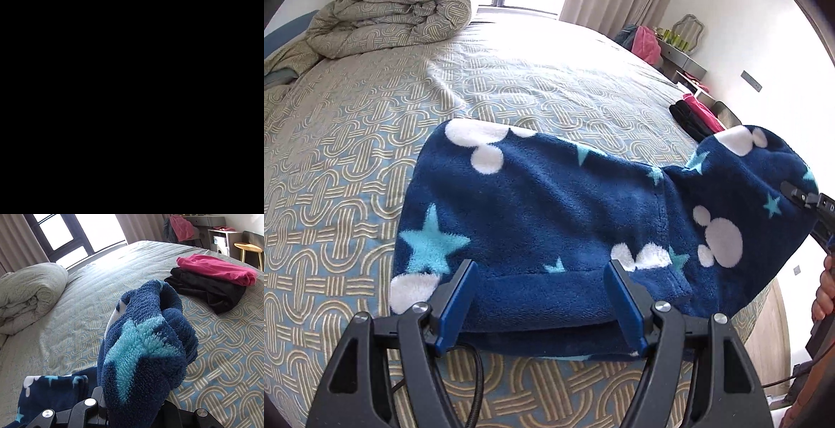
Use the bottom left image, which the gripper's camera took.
the rolled duvet located at (28, 294) camera distance:
68.0 centimetres
which nearer the pants located at (144, 361) or pixel (184, 231):
the pants located at (144, 361)
pixel (65, 379) depth estimate:
26.9 centimetres
pixel (74, 378) z distance from camera:
26.1 centimetres
which farther pixel (53, 420) or pixel (188, 274):
pixel (188, 274)
